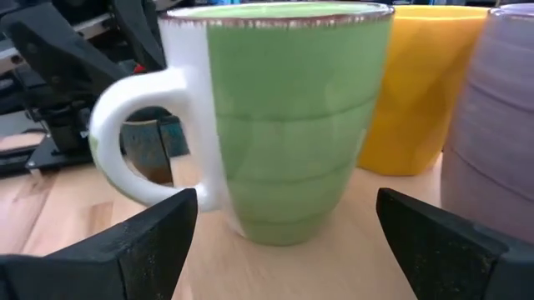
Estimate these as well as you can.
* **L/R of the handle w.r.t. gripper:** left
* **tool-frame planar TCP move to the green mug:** 10 mm to the left and 46 mm up
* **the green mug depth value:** 81 mm
